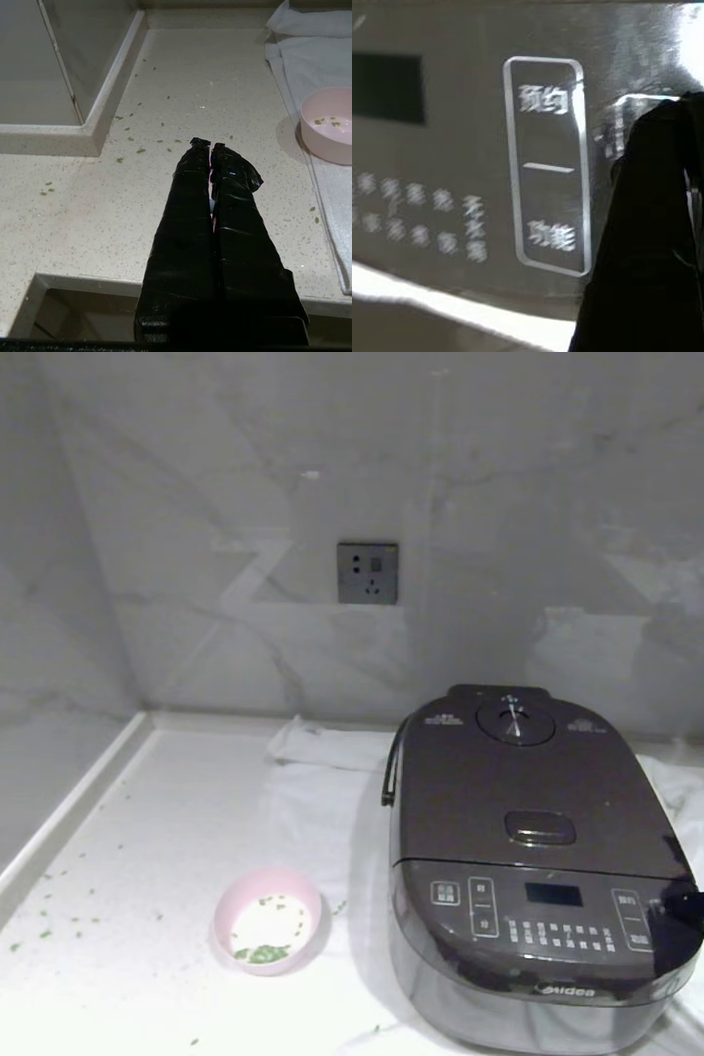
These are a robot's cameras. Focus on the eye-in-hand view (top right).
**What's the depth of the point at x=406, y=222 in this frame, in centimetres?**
18.3 cm

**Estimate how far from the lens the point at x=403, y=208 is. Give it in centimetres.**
18.3 cm

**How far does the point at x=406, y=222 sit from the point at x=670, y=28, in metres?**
0.090 m

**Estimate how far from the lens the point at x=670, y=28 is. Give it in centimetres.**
12.2 cm

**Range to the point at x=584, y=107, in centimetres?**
13.7 cm

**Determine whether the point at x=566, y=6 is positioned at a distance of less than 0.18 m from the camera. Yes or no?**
yes

